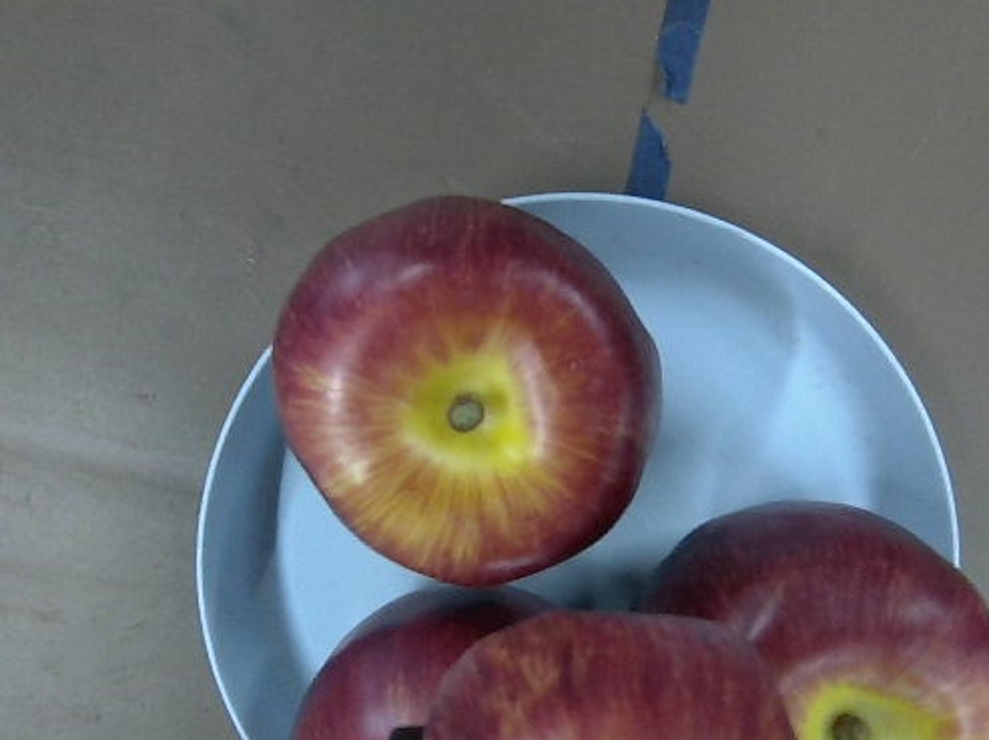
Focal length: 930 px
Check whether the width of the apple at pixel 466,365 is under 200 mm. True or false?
True

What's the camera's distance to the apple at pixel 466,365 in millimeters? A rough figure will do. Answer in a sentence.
Along the camera's viewing axis, the apple at pixel 466,365 is 164 mm out.

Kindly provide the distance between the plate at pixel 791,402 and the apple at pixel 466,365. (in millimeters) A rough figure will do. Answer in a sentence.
Taking depth into account, the plate at pixel 791,402 and the apple at pixel 466,365 are 100 mm apart.

